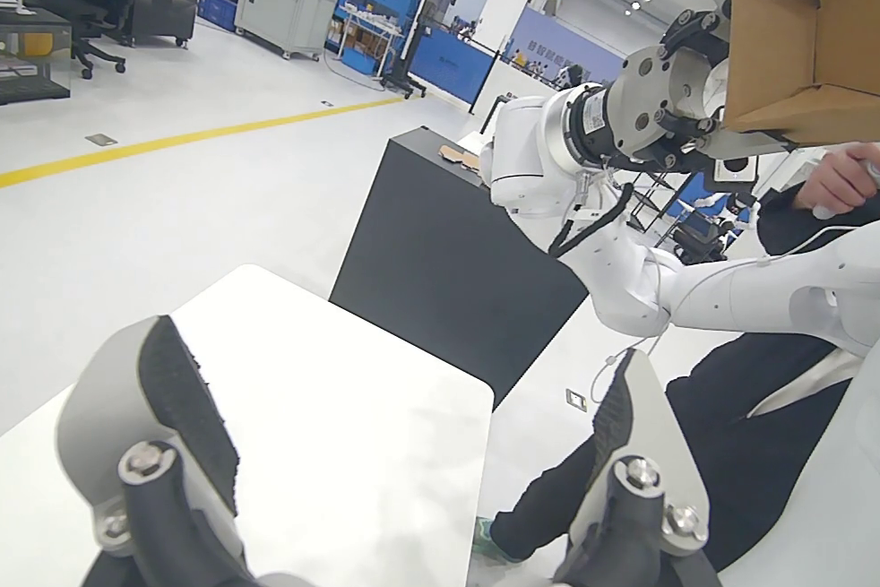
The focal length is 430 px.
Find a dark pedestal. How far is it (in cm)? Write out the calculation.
Pixel: (439, 269)
Endpoints: (365, 204), (558, 330)
Apparent size = sqrt((558 - 365)^2 + (330 - 204)^2) = 230 px
Physical size: about 70.9 cm
Distance = focal length * physical size / apparent size = 430 * 70.9 / 230 = 132.6 cm
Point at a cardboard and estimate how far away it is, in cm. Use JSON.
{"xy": [833, 26], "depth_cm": 17.5}
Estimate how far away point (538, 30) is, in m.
6.19
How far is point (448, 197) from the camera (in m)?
1.22
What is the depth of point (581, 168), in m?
0.37
